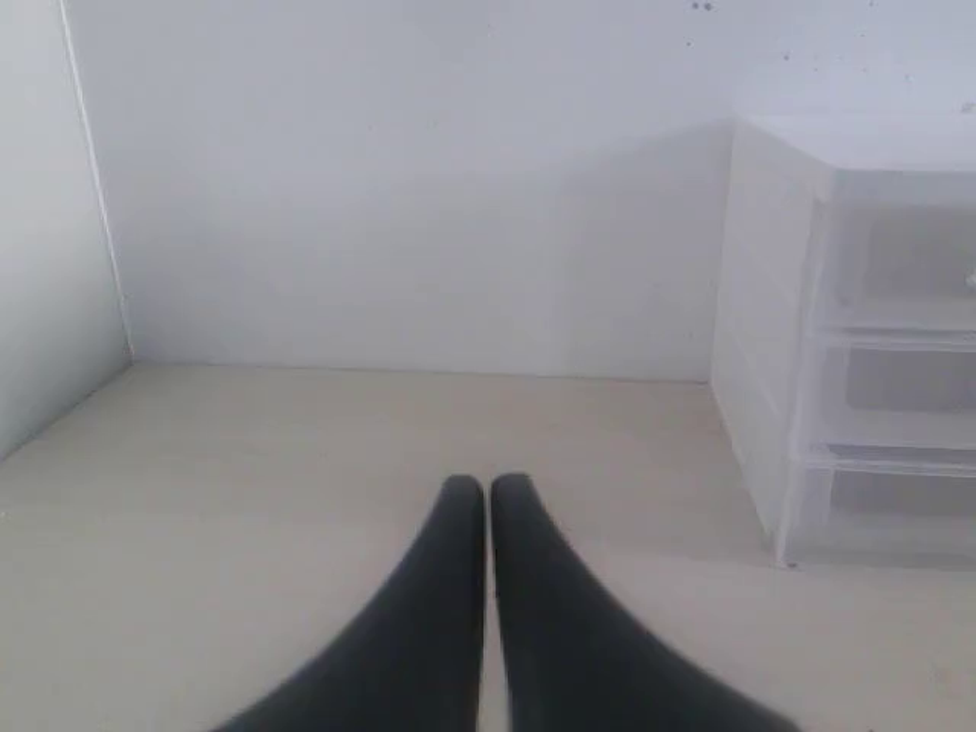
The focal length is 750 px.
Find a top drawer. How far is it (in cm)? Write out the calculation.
Location: (900, 266)
Opposite edges: (895, 209), (895, 327)
Size in pixels = 327 - 209 = 118 px
Physical size ≈ 6.3 cm
Depth = focal length × physical size / size in pixels = 750 × 6.3 / 118 = 40.0 cm
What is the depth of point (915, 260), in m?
0.400
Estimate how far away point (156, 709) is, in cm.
35.7
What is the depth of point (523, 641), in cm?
7.3
